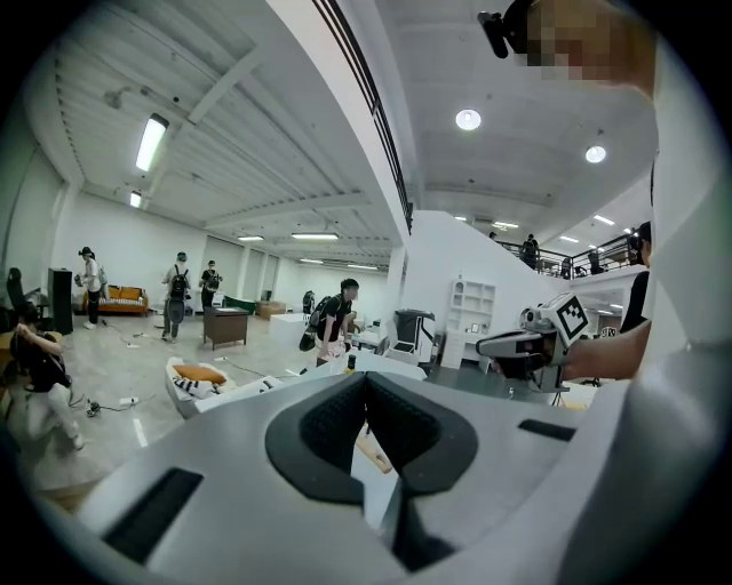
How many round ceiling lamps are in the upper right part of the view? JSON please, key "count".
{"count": 2}
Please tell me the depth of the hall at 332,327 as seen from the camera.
6.6 ft
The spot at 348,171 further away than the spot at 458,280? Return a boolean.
false
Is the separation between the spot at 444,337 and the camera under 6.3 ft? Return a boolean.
false
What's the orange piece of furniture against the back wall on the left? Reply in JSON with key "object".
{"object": "sofa"}
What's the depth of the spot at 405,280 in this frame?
13.9 ft
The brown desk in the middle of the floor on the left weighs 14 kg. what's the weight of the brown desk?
14 kg
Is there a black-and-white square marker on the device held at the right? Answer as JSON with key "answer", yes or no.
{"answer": "yes"}
